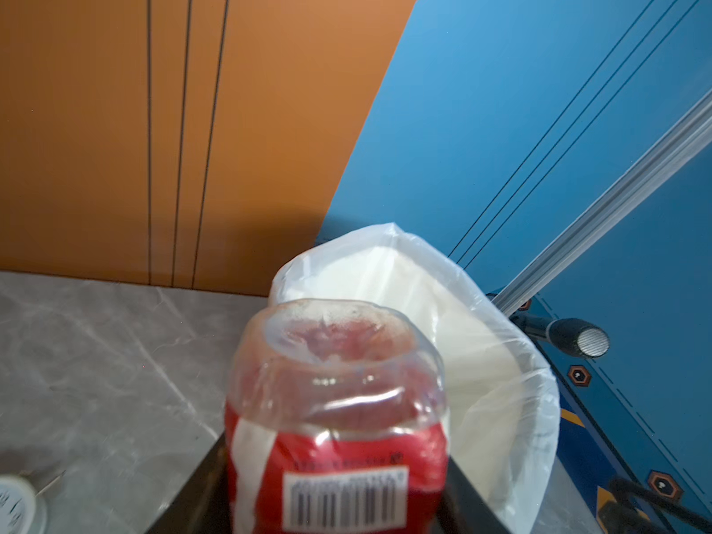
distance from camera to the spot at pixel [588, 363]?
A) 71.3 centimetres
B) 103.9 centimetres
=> A
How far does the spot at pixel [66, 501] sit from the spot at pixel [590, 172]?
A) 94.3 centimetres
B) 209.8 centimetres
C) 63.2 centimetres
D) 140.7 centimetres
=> A
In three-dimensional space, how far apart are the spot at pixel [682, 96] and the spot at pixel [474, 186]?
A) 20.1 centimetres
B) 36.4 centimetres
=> B
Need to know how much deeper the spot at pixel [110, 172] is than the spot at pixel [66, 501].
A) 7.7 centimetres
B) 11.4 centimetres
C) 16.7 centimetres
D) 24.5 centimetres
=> A
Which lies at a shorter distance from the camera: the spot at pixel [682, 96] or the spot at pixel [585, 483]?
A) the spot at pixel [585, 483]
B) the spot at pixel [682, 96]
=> B
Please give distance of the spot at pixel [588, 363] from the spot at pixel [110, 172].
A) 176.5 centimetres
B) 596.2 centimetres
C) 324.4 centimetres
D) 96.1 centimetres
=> D
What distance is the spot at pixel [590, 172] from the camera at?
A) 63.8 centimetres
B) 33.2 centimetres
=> A
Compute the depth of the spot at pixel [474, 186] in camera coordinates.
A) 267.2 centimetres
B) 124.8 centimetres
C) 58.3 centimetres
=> C
